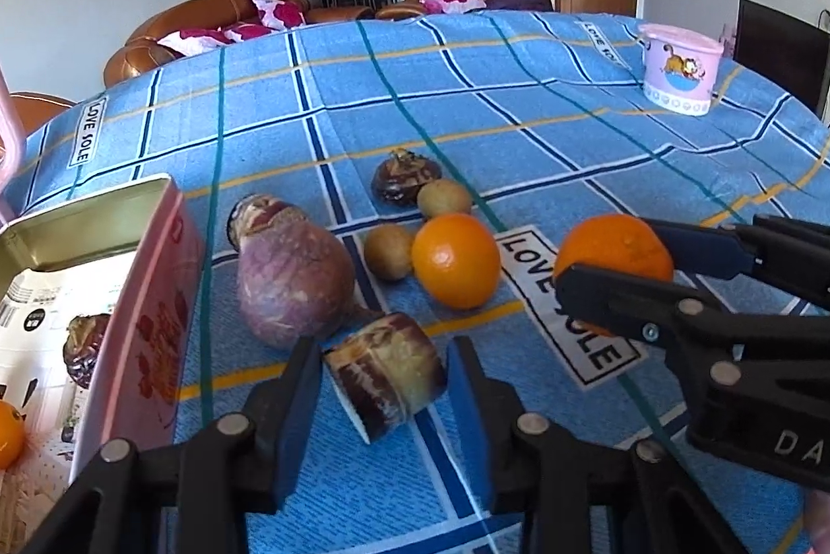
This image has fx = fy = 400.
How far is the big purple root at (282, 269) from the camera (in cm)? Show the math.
Actual size ≈ 4.2 cm
Edges: (236, 277), (351, 258)
Size in the image = √((351 − 236)² + (277 − 258)²) = 117 px
Depth = focal length × actual size ÷ size in the image = 400 × 4.2 ÷ 117 = 14.4 cm
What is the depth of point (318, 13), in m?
3.048
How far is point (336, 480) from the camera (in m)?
0.113
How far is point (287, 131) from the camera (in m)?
0.309
